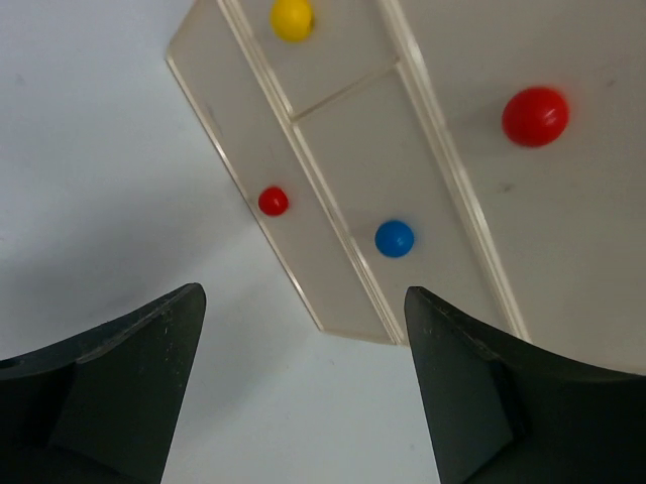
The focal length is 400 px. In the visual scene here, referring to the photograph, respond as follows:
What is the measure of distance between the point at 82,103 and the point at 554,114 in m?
0.23

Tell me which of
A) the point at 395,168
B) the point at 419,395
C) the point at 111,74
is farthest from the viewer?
the point at 419,395

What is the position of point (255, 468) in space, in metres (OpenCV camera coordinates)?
(-0.043, 0.152, 0.270)

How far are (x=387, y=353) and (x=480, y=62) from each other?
0.903ft

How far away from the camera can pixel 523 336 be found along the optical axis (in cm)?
18.3

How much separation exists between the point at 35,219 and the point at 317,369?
21.1cm

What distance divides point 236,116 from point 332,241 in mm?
95

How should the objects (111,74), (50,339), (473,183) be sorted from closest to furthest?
(473,183), (50,339), (111,74)

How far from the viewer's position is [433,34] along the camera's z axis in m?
0.14

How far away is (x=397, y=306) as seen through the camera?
0.23 metres

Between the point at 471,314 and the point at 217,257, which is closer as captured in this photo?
the point at 471,314

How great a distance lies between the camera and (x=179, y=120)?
252 millimetres

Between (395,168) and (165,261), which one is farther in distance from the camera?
(165,261)

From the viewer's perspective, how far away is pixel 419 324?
12.8 cm

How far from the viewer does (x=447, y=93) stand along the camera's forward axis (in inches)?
5.80

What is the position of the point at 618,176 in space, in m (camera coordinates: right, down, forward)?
(0.097, -0.023, 0.126)

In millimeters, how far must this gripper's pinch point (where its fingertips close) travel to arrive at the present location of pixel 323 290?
129

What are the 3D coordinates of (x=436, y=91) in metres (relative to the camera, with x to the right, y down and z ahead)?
(0.045, -0.060, 0.149)

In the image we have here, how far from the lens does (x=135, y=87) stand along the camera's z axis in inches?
9.30

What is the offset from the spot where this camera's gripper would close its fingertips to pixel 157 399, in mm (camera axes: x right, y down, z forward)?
(-39, 25, -42)

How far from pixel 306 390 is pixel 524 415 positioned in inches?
9.99

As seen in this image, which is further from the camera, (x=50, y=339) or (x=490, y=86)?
(x=50, y=339)

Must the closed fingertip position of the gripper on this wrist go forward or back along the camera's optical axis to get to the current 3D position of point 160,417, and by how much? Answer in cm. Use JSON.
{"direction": "back", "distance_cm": 4.0}

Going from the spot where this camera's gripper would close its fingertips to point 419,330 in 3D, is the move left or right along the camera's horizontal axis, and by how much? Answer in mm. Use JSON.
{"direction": "right", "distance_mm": 38}

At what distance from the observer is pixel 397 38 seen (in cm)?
14.9

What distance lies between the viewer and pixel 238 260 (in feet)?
0.89
